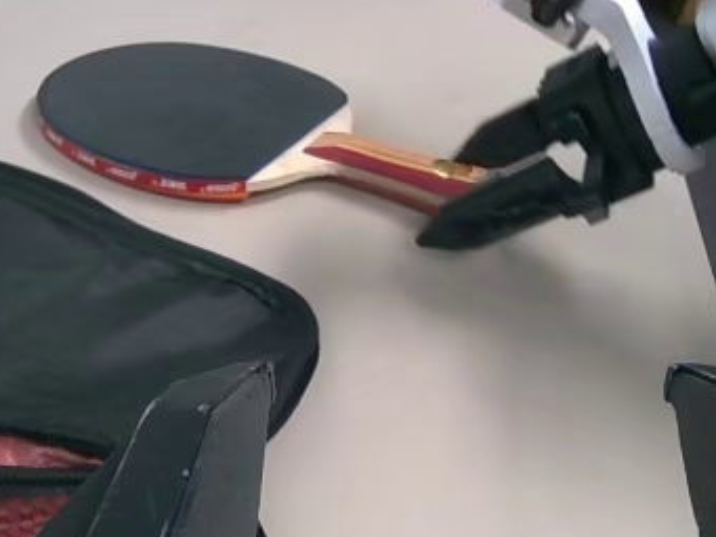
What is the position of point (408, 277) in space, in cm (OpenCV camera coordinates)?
(2.3, 0.5, 37.2)

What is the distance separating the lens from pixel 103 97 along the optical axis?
17.78 inches

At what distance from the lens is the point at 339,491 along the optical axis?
274 millimetres

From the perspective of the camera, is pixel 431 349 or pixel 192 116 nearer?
pixel 431 349

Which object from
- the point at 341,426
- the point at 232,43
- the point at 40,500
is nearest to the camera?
the point at 40,500

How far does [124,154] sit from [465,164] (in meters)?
0.164

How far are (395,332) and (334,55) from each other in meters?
0.258

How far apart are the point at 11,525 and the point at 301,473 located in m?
0.090

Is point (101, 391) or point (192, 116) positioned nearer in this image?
point (101, 391)

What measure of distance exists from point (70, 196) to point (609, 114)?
0.235 metres

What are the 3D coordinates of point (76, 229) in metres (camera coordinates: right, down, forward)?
(-0.120, -0.016, 0.361)

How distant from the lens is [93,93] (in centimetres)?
45.4

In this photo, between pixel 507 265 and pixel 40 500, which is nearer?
pixel 40 500

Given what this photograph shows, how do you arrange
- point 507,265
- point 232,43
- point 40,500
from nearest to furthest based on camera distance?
point 40,500
point 507,265
point 232,43

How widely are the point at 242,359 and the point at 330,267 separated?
7.8cm

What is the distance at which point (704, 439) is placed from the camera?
0.092 metres

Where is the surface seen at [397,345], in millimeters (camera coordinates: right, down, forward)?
(16, 32, 337)

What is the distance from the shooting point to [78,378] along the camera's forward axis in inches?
11.38

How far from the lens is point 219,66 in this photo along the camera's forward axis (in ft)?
1.643

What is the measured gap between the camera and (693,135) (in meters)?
0.316

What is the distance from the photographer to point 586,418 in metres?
0.315

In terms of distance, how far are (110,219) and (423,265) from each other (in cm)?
13.9

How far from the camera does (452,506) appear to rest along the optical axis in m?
0.275
